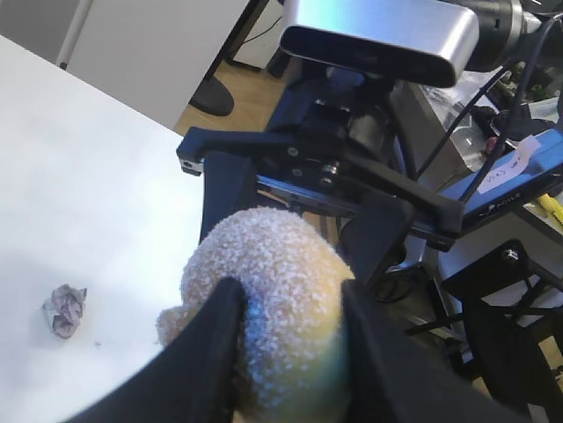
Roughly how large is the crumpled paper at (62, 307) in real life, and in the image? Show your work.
Real span ~ 4.3 cm
Opposite edges: (58, 335), (67, 284)
Span in pixels = sqrt((67 - 58)**2 + (335 - 284)**2) = 52 px
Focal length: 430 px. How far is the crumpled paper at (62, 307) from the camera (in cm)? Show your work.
Depth = focal length * real span / span in pixels = 430 * 4.3 / 52 = 35.6 cm
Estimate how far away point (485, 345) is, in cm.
150.4
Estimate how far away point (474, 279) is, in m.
1.648
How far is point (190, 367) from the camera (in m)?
0.076
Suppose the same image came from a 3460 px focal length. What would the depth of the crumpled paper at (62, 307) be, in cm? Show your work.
Depth = focal length * real span / span in pixels = 3460 * 4.3 / 52 = 286.1 cm
